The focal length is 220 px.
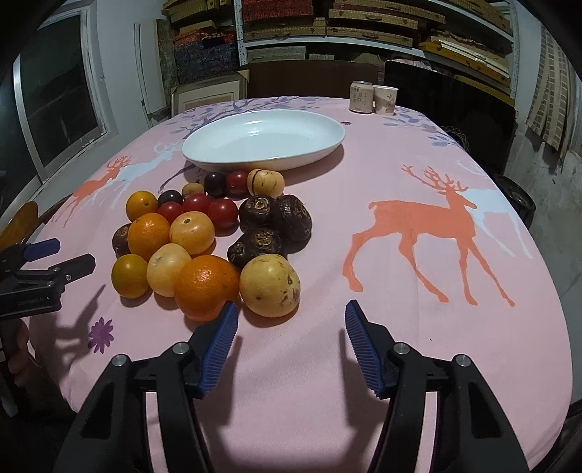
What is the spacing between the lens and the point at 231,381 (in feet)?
0.384

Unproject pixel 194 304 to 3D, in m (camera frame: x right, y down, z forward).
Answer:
(-0.060, 0.034, 0.126)

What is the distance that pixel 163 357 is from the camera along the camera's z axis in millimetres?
65

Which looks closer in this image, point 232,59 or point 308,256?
point 308,256

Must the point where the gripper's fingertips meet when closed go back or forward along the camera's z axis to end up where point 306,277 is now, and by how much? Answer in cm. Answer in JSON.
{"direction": "forward", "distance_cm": 4.1}

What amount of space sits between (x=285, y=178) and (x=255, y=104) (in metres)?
0.505

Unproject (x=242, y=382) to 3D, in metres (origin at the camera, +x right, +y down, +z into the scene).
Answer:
(-0.030, 0.082, 0.117)

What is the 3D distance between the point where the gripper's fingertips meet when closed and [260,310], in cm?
2.1

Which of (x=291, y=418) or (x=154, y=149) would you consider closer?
(x=291, y=418)

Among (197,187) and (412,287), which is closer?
(412,287)

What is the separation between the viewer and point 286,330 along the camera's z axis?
0.463 feet

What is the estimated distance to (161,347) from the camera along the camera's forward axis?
0.429 feet

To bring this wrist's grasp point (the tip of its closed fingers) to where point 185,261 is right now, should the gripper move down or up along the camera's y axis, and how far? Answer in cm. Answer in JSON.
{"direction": "up", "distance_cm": 2.7}

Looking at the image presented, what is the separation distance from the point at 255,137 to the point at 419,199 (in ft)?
0.951

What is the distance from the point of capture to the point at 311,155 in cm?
24.6

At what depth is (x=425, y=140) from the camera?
36.8 cm

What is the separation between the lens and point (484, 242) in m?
0.182

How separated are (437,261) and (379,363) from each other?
14.7cm

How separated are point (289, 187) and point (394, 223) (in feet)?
0.410

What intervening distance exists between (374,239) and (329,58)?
146.3 cm

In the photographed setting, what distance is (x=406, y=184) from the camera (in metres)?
0.256

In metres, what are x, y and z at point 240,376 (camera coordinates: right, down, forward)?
(-0.032, 0.079, 0.119)

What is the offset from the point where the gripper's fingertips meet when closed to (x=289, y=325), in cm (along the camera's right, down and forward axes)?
(-0.3, 1.5, 1.4)

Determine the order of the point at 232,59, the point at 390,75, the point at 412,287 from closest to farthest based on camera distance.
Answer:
the point at 412,287 → the point at 390,75 → the point at 232,59

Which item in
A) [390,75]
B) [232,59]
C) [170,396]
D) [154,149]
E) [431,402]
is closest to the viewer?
[170,396]

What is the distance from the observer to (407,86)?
1.068m

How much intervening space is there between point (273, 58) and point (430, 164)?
55.51 inches
